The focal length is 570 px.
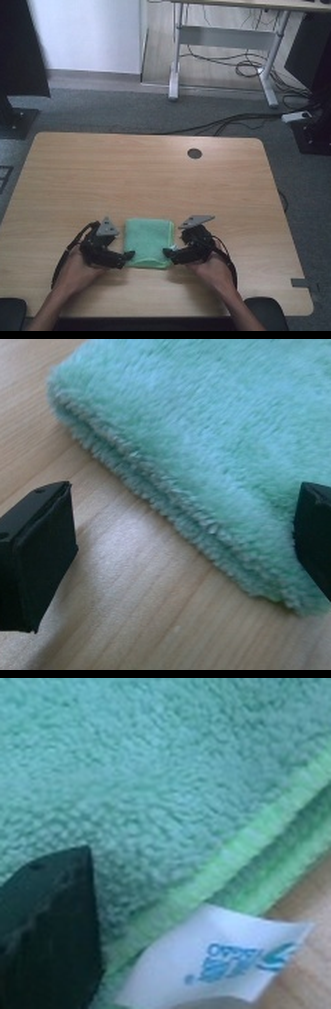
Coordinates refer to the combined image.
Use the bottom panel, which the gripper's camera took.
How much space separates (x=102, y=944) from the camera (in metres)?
0.088

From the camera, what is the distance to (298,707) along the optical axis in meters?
0.102

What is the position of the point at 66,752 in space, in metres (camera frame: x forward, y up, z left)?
(0.100, 0.016, 0.016)

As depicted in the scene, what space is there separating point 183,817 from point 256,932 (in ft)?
0.069

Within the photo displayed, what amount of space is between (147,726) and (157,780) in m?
0.012

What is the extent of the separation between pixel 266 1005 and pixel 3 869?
53mm

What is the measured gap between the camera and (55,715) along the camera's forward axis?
10.5 cm

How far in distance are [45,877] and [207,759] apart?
0.105 ft

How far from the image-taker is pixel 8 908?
7.3cm

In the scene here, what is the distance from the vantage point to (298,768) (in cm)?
9.9

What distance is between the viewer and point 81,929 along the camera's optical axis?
0.268ft

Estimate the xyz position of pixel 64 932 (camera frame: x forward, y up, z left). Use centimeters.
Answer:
(7.7, -1.2, 1.3)

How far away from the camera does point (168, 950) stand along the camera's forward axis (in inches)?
3.40

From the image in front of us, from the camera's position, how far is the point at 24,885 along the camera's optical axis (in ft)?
0.258

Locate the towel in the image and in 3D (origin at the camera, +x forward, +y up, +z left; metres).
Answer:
(92,707), at (0.103, 0.024, 0.012)
